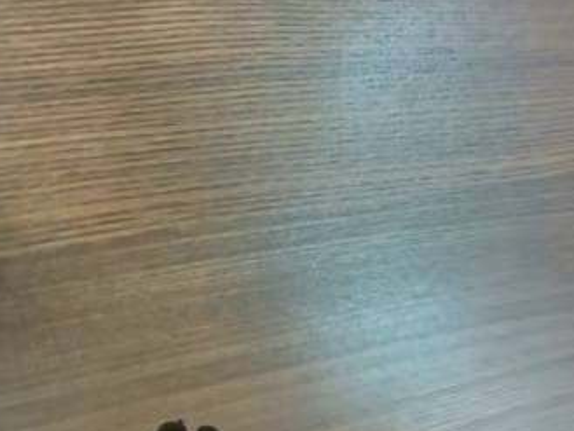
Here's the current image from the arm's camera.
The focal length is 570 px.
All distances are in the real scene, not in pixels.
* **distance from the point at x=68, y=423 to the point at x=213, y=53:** 15.7 centimetres
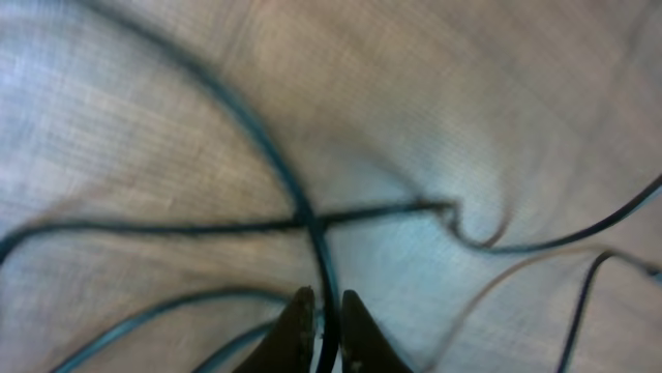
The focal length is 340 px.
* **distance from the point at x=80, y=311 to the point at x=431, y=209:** 12.9 centimetres
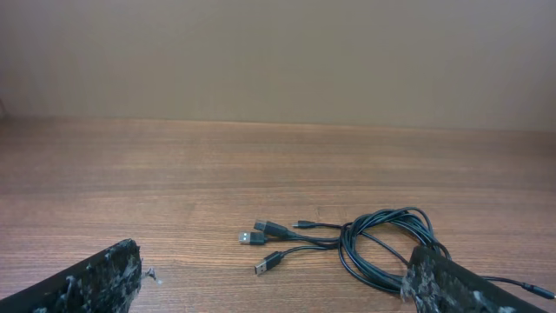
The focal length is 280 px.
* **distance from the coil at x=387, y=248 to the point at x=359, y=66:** 38.0 centimetres
